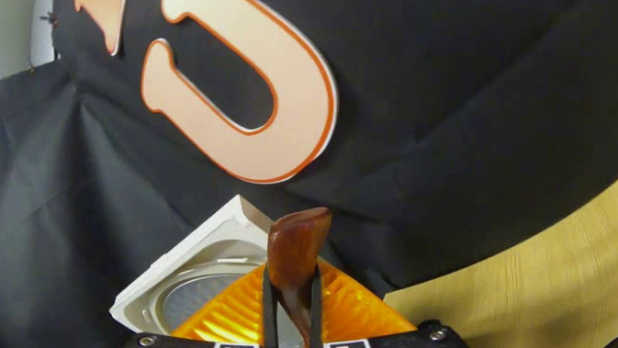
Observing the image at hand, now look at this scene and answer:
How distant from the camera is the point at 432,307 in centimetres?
46.1

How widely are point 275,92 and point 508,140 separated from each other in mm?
260

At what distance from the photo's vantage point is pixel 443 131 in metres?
0.273

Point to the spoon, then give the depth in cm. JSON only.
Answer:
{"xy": [293, 251], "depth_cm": 11.4}

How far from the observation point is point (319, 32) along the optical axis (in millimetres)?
247

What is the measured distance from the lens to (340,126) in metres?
0.312

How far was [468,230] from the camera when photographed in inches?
14.07

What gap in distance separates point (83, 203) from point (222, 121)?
0.508 metres

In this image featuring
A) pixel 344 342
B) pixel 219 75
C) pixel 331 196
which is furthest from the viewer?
pixel 331 196

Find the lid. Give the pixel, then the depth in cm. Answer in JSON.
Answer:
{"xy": [184, 278], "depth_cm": 24.8}

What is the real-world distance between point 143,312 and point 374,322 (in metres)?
0.291

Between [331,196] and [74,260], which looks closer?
[331,196]

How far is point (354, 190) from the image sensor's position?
0.378 meters

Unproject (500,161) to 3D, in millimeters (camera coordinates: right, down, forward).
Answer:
(206, -7, 270)

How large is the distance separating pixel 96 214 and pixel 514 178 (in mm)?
808

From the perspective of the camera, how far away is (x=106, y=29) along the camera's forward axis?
37.6cm

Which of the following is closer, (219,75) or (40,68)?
(219,75)

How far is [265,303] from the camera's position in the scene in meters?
0.104

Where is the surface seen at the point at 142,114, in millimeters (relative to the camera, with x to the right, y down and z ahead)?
(-306, -116, 470)
